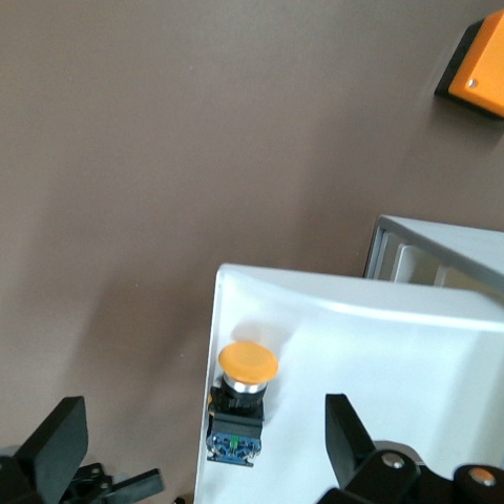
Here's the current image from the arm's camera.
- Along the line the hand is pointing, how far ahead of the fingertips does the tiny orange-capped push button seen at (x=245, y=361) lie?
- About 9 centimetres.
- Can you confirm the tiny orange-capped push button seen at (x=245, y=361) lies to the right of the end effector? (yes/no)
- Yes.
